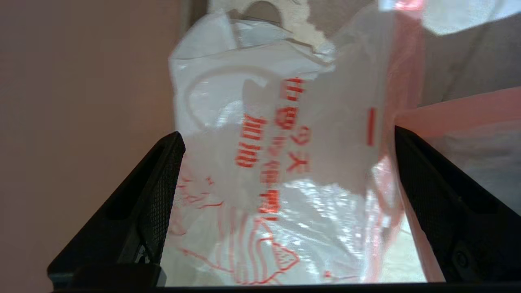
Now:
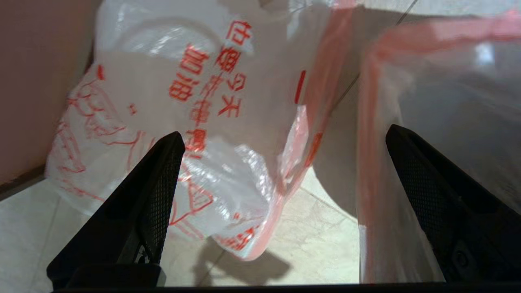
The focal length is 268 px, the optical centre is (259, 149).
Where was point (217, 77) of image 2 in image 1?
[280, 137]
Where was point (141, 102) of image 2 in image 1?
[215, 174]
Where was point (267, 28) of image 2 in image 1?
[322, 74]
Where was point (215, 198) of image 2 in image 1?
[300, 257]
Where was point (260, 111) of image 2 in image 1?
[332, 159]
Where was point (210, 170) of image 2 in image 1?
[290, 229]
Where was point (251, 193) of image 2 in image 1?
[338, 250]
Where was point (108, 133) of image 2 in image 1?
[198, 199]
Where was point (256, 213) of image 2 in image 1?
[349, 271]
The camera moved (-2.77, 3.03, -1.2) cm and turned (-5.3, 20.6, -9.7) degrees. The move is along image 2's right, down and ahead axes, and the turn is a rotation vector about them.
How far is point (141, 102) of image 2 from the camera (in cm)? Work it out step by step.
Same point in image 1: (215, 174)
Lens distortion: small
Without the rotation = (215, 174) rotated by (5.3, -20.6, 9.7) degrees = (103, 133)
Disparity in x = 103 - 141 = -38 px
Pixels from centre = 103 - 259 = -156 px
Depth = (focal length * move right - pixels from centre * move ahead) / disparity = (268 * (-2.77) - (-156) * (-1.2)) / (-38) = (-742.36 - 187.2) / (-38) = -929.56 / (-38) = 24.5 cm
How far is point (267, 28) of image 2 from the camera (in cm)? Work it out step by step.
Same point in image 1: (322, 74)
Lens distortion: small
Without the rotation = (322, 74) rotated by (5.3, -20.6, 9.7) degrees = (239, 52)
Disparity in x = 239 - 267 = -28 px
Pixels from centre = 239 - 259 = -20 px
Depth = (focal length * move right - pixels from centre * move ahead) / disparity = (268 * (-2.77) - (-20) * (-1.2)) / (-28) = (-742.36 - 24) / (-28) = -766.36 / (-28) = 27.4 cm
